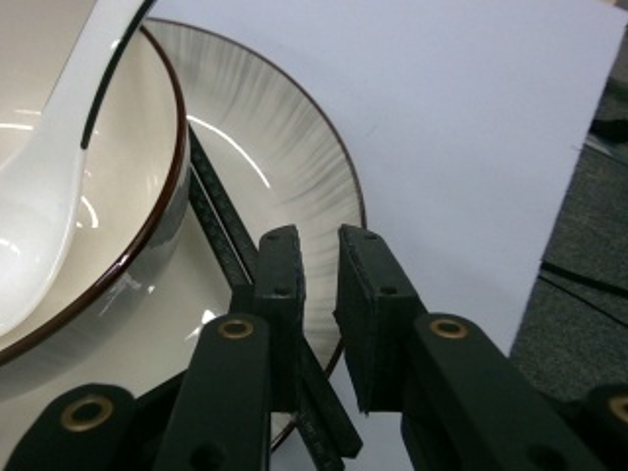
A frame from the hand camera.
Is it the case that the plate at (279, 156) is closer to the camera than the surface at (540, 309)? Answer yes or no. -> Yes
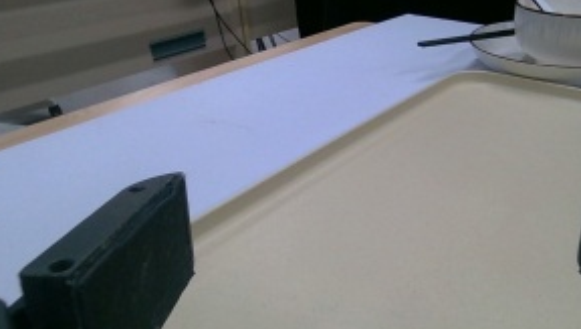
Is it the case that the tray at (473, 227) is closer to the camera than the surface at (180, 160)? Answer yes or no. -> Yes
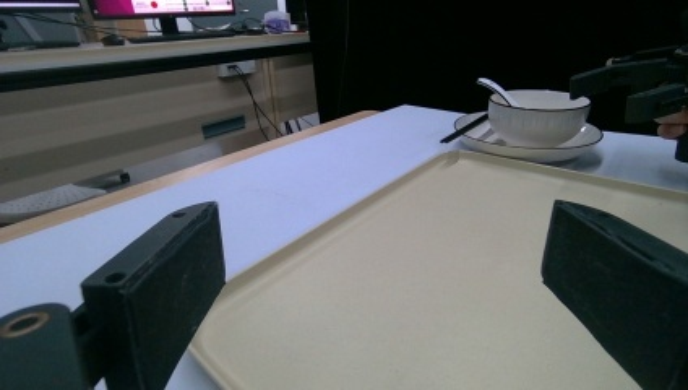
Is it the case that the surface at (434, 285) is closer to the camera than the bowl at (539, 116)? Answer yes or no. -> Yes
